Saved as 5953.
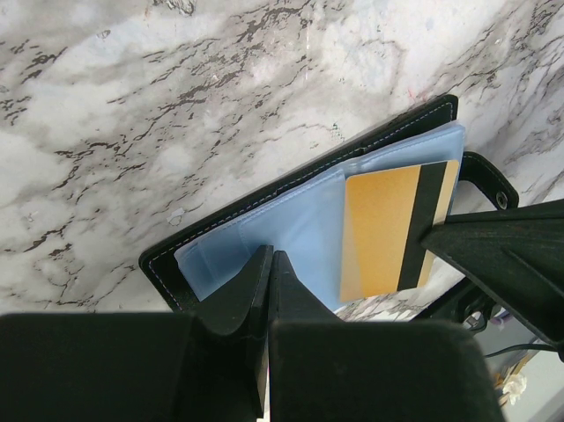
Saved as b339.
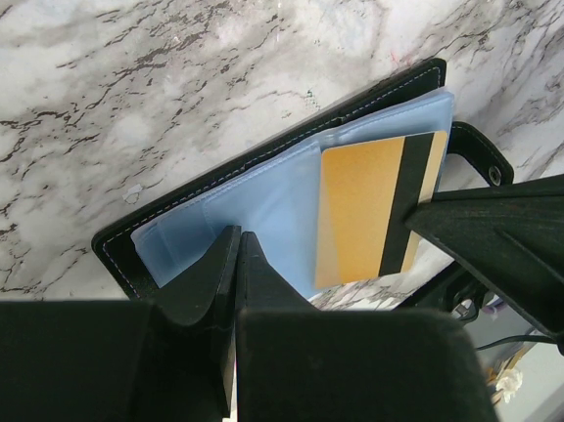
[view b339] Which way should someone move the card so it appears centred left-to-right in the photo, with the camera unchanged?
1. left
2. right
1
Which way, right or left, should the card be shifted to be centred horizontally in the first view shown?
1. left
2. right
1
